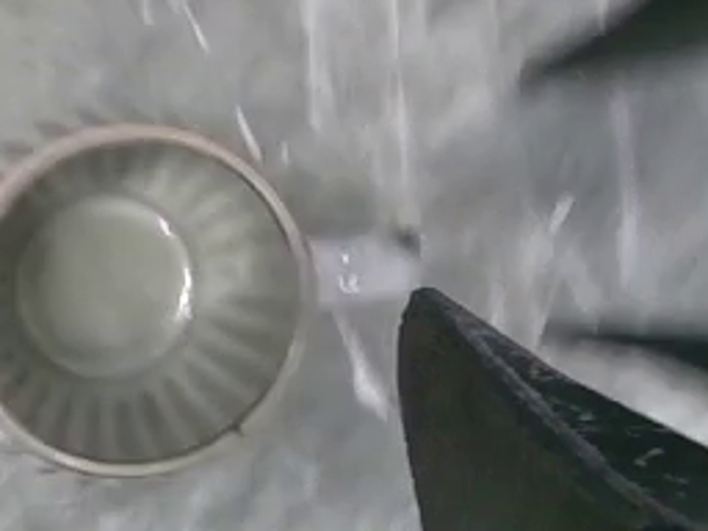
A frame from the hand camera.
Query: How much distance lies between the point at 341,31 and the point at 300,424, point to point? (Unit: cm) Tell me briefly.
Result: ~12.7 cm
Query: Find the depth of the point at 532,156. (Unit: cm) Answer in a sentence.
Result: It's about 37.4 cm away.
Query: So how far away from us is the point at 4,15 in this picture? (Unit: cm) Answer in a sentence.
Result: That's 31.9 cm.
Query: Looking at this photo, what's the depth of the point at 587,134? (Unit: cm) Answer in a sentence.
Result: Its depth is about 38.0 cm.
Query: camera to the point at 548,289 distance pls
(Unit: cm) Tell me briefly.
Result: 37.6 cm or so.
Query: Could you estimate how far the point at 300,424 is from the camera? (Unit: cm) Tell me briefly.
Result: About 34.9 cm from the camera.
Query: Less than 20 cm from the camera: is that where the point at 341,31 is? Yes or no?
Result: No
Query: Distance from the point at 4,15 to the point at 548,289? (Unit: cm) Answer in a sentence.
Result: They're about 19.9 cm apart.
